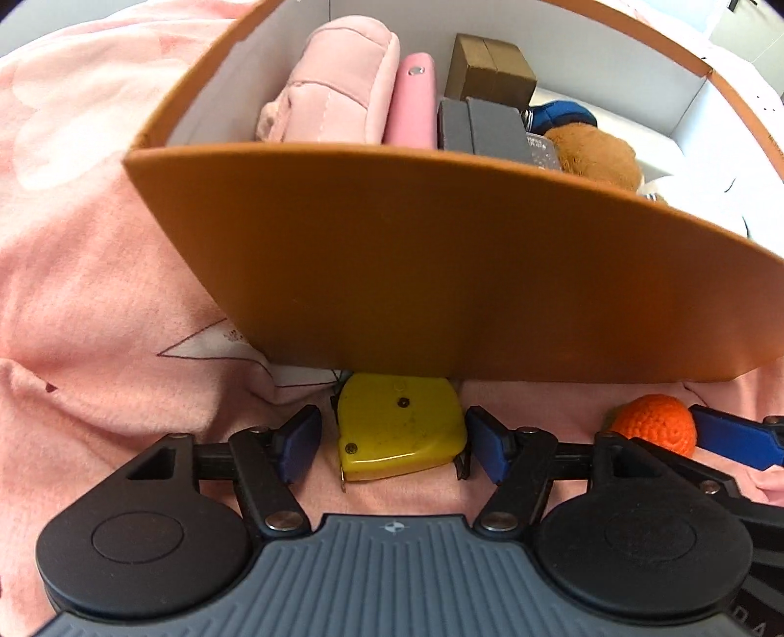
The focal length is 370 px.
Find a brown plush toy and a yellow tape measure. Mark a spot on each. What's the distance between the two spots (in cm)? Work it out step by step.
Brown plush toy: at (592, 153), depth: about 14.3 cm
Yellow tape measure: at (398, 425), depth: about 14.2 cm
Difference in the image plane: about 15.5 cm
Depth difference = 14.3 - 14.2 = 0.1 cm
Distance = sqrt(difference in the image plane^2 + depth difference^2) = sqrt(15.5^2 + 0.1^2) = 15.5 cm
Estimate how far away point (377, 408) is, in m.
0.146
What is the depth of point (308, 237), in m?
0.067
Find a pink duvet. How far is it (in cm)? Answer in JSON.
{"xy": [118, 352], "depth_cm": 8.7}
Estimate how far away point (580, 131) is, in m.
0.148
